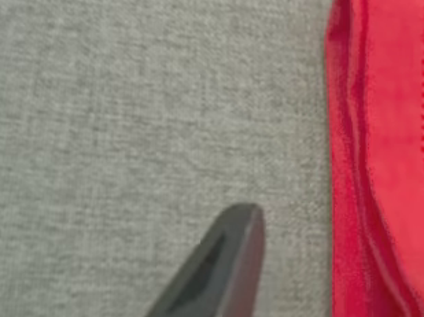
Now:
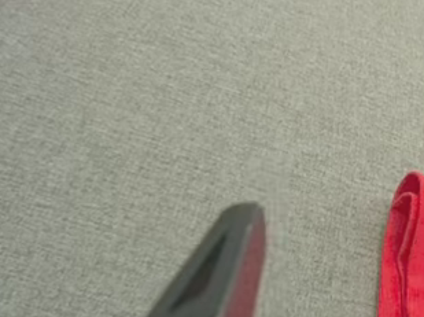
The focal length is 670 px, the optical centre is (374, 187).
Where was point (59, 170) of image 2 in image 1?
out of view
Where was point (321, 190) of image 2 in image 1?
[288, 27]
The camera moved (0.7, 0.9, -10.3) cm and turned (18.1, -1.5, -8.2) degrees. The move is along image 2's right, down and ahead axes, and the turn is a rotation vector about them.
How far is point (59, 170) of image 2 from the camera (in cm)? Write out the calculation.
Same point in image 1: out of view, so can't triangulate
Depth by eye ≈ 21.2 cm
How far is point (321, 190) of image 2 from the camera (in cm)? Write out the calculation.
Same point in image 1: (288, 27)
Lens distortion: small
With the camera's turn undone = (288, 27) rotated by (-18.1, 1.5, 8.2) degrees = (316, 232)
Parallax in y = 232 - 190 = 42 px
Pixels from centre = 232 - 187 = 45 px
Depth = (focal length * move down - pixels from centre * move ahead) / parallax = (670 * 0.9 - 45 * (-10.3)) / 42 = (603 - (-463.5)) / 42 = 1066.5 / 42 = 25.4 cm
